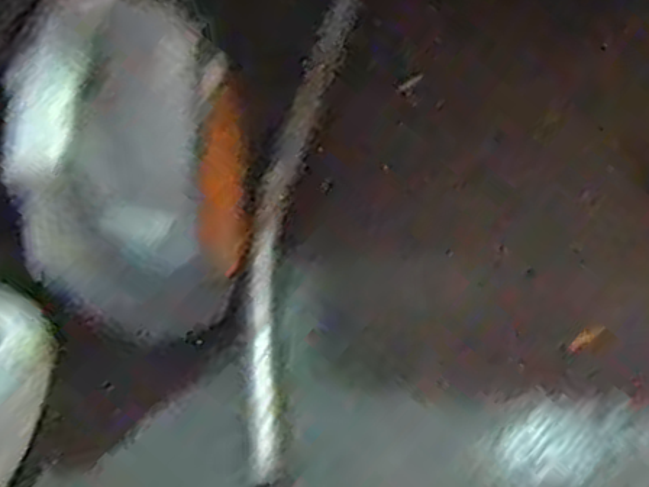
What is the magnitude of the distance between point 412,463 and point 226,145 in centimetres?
28.2

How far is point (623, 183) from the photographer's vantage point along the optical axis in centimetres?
79.4

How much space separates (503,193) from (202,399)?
0.294 m

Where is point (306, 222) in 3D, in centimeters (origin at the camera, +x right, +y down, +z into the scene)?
(-1.4, -1.7, 77.8)

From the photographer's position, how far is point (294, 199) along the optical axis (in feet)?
2.558

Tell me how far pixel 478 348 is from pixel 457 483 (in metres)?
0.109

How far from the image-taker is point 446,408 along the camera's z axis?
2.447ft

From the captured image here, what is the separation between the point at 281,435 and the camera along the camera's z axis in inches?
28.05

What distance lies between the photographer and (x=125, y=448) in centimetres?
69.8

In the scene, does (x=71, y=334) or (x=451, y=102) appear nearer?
(x=71, y=334)

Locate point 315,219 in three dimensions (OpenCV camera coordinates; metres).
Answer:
(-0.007, -0.019, 0.780)

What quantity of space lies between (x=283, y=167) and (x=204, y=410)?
0.660 ft

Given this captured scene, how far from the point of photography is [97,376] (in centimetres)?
71.1

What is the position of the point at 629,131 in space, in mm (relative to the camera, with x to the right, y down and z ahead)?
(252, -93, 792)

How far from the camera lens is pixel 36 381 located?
69.0cm

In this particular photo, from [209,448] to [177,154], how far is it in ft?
0.698

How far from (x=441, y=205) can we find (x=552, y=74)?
0.469 ft

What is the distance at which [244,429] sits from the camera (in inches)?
28.06

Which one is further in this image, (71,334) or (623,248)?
(623,248)

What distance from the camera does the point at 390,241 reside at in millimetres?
787
